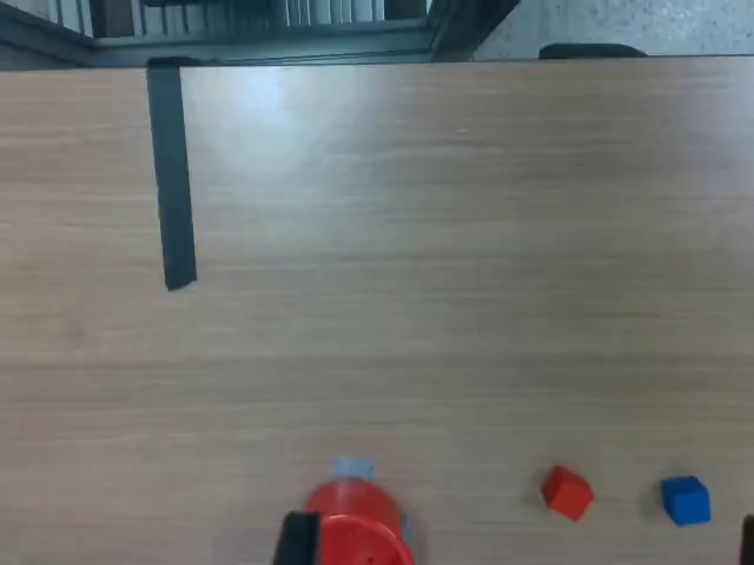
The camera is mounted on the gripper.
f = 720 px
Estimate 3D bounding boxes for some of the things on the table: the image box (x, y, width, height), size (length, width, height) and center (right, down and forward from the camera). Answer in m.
- red cube: [542, 466, 52, 55]; [0.028, 0.028, 0.028]; [0.143, 0.157, 0.546] m
- blue cube: [662, 477, 50, 49]; [0.029, 0.026, 0.026]; [0.231, 0.164, 0.548] m

